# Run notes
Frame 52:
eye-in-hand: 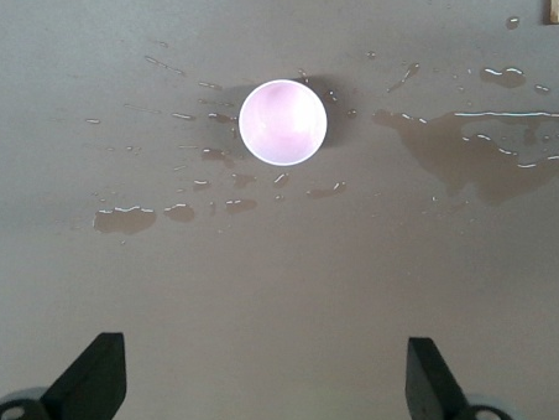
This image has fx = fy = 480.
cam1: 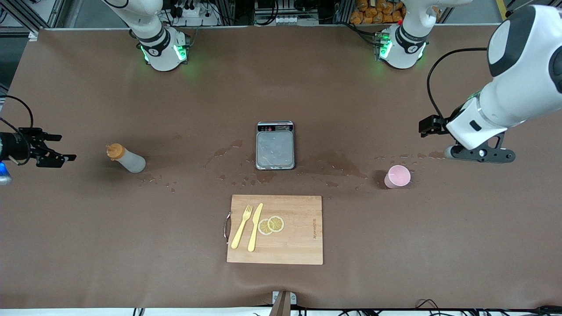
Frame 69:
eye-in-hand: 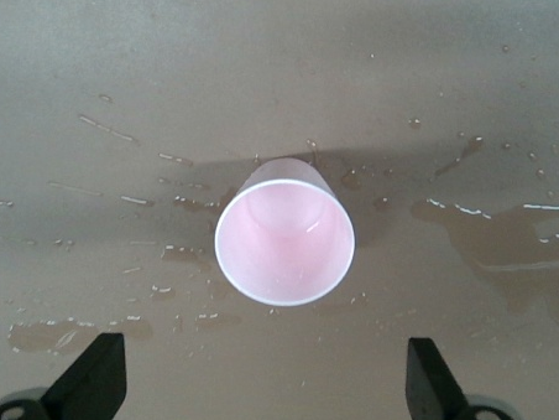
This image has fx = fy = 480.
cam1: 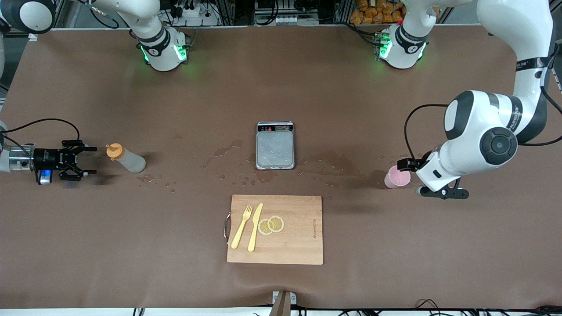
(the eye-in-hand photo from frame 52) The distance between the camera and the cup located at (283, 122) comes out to 496 mm.
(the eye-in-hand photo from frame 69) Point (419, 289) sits 374 mm from the camera.
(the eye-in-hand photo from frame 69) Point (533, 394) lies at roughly 410 mm from the camera.
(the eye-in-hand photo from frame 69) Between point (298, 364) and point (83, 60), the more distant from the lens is point (298, 364).
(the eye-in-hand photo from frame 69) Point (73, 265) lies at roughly 372 mm from the camera.
